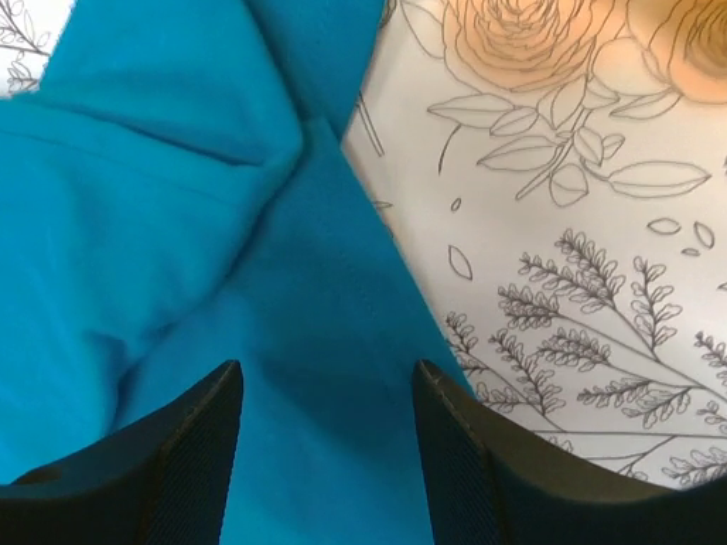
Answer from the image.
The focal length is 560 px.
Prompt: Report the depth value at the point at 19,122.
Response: Around 14.9 centimeters.

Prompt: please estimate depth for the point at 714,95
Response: Roughly 12.5 centimeters.

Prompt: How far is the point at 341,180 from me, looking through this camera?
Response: It's about 14.0 centimeters away.

